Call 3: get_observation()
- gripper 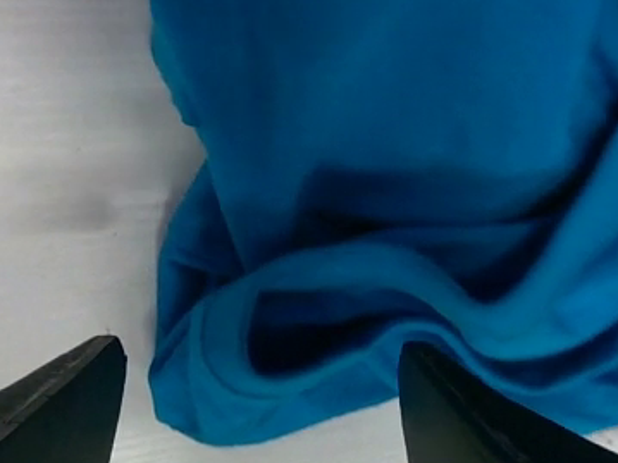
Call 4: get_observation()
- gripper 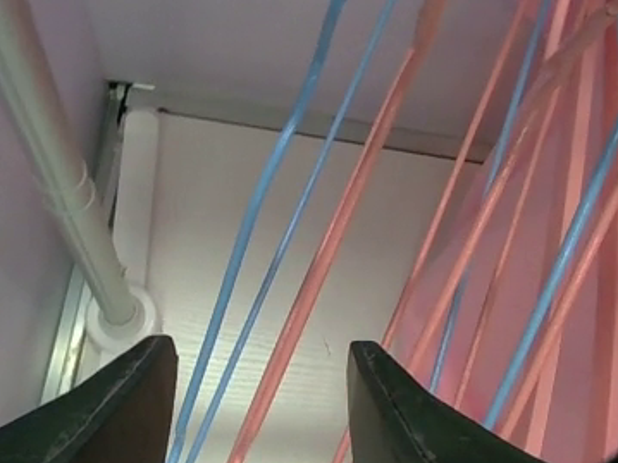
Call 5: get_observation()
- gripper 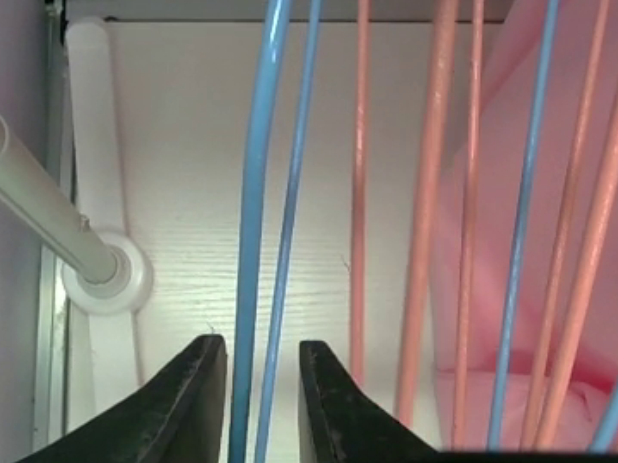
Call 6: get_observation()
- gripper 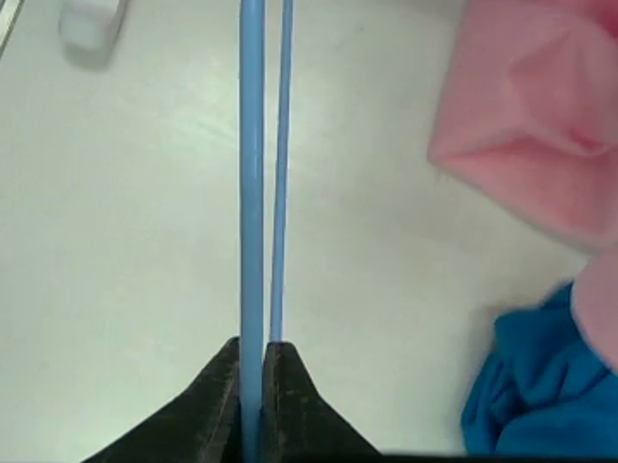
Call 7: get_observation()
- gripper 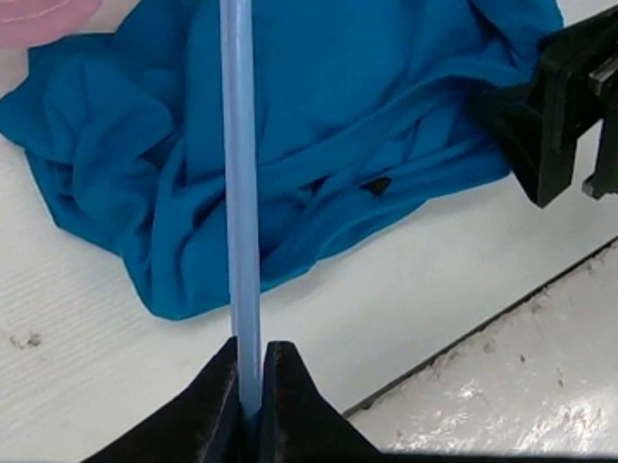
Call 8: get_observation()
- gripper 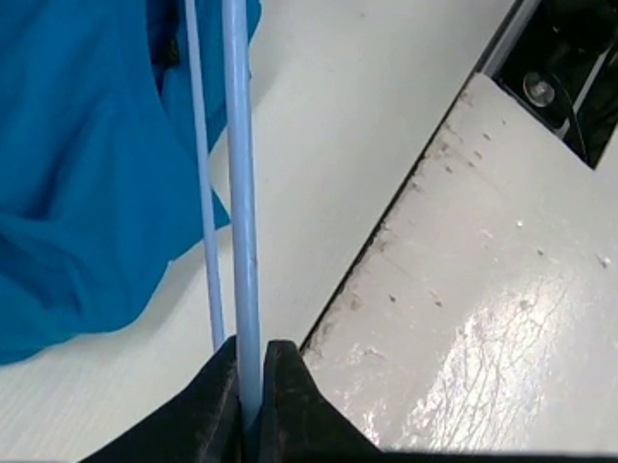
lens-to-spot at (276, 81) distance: 47 cm
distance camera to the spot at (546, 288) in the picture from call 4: 22 cm
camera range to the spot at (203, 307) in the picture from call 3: 16 cm
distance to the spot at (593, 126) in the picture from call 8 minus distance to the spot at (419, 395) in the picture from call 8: 11 cm
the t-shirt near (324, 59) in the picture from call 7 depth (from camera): 38 cm
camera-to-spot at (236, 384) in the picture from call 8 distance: 11 cm
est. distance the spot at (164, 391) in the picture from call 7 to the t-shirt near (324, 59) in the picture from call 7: 22 cm
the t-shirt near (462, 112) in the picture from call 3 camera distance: 14 cm
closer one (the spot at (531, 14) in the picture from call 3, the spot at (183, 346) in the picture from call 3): the spot at (531, 14) in the picture from call 3
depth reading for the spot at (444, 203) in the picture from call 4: 60 cm
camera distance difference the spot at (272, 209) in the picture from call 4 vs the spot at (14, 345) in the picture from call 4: 14 cm
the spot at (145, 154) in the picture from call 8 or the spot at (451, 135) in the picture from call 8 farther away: the spot at (451, 135) in the picture from call 8
